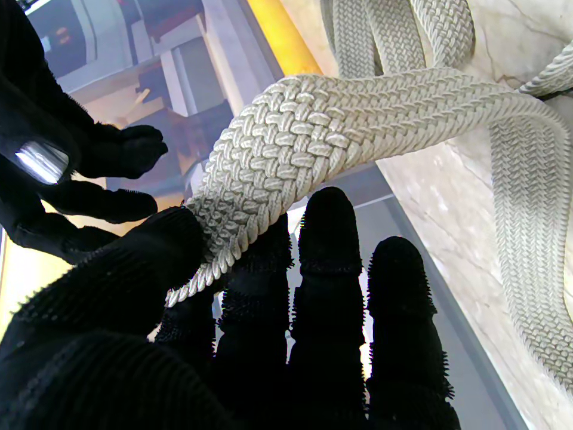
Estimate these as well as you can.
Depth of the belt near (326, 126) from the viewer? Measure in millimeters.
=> 88 millimeters
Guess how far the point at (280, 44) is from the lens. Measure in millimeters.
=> 629 millimeters
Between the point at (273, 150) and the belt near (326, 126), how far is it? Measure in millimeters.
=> 15 millimeters
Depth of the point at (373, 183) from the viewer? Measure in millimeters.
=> 509 millimeters
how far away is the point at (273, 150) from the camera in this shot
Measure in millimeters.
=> 89 millimeters
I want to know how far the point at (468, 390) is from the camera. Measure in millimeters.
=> 378 millimeters
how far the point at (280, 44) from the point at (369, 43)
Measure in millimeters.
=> 382 millimeters
